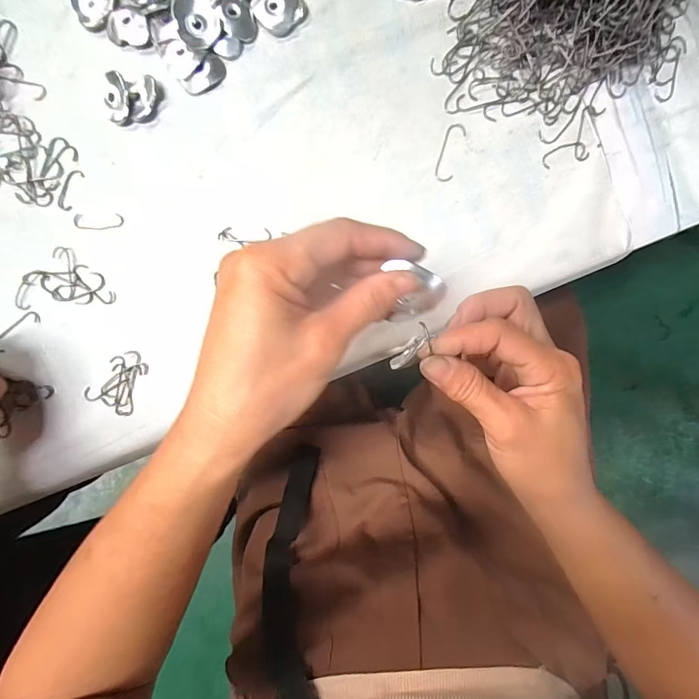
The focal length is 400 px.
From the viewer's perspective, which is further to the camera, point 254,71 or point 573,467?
point 254,71

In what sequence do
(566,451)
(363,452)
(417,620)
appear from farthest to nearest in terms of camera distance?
(363,452) > (417,620) > (566,451)

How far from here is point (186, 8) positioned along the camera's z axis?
33.0 cm

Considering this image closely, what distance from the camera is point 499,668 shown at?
274 millimetres

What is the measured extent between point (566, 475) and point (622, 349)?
1103 millimetres

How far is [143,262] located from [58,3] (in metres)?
0.218

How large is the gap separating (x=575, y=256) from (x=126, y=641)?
0.389 meters

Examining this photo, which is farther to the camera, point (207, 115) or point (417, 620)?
point (207, 115)

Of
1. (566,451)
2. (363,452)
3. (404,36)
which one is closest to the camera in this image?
(566,451)

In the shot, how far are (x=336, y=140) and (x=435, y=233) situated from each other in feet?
0.361

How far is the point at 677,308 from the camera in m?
1.029

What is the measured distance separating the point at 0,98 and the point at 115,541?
0.365 metres

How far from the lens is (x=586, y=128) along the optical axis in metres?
0.316

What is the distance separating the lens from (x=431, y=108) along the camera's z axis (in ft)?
1.081

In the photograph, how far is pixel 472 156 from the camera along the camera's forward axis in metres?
0.327

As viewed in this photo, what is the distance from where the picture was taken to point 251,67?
34.3 centimetres

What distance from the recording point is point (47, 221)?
0.353 metres

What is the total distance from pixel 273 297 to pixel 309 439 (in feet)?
0.938

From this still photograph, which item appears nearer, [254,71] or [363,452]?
[254,71]

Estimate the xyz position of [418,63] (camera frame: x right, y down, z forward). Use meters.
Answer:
(0.059, -0.232, 0.329)

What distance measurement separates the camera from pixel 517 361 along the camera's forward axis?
19.5 centimetres

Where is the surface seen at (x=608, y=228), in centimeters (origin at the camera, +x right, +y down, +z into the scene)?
(21.5, -9.9, 31.4)

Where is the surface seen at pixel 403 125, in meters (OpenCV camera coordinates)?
(0.047, -0.184, 0.333)
